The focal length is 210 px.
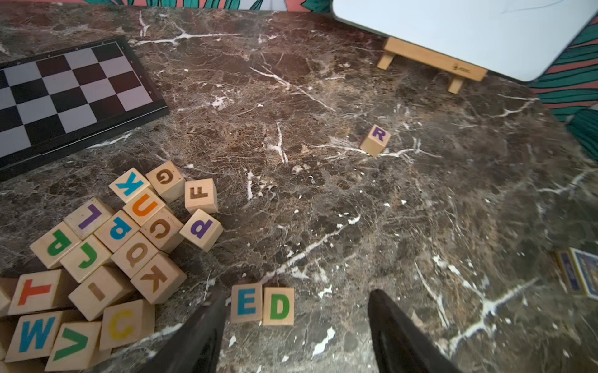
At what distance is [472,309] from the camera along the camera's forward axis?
25.6 cm

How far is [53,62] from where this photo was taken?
27.5 cm

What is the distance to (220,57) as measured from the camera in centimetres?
37.2

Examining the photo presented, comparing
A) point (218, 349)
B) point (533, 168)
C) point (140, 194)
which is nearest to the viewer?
point (218, 349)

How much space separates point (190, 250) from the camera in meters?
0.233

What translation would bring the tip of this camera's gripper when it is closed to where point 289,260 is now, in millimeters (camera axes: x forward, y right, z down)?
(151, -6, 37)

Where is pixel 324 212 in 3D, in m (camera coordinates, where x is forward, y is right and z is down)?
(0.279, 0.039, 0.038)

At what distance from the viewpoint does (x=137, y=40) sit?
356mm

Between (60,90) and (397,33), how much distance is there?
0.527 metres

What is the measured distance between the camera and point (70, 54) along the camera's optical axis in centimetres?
28.4

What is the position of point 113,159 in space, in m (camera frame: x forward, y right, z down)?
(0.263, -0.228, -0.025)

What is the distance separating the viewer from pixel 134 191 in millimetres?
222

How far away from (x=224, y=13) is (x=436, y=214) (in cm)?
52.2

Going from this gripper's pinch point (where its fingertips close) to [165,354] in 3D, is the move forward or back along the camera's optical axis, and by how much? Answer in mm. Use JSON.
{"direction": "back", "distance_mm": 34}

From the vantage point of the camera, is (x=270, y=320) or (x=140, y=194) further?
(x=140, y=194)

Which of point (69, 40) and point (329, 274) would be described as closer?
point (329, 274)

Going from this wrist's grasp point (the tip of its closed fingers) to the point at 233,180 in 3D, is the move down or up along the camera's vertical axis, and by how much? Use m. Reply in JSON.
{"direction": "up", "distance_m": 0.051}

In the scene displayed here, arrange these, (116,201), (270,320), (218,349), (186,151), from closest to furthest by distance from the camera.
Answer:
(218,349), (270,320), (116,201), (186,151)

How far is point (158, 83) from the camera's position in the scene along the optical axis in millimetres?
326

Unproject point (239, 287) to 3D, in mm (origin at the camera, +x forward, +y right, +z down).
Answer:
(200, -52, 95)

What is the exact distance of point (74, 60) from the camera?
282 mm

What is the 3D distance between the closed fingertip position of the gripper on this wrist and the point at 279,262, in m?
0.154

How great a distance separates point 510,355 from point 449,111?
1.207 feet

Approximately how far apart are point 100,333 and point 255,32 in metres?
0.475

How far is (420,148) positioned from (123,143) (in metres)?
0.448

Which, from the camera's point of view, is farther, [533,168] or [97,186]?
[533,168]

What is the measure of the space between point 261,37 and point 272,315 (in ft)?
1.458
